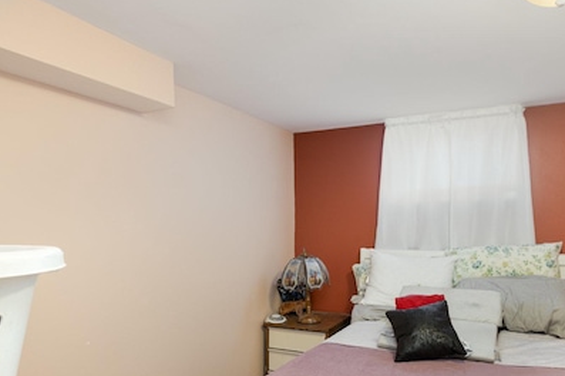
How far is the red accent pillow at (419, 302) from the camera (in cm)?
251.0
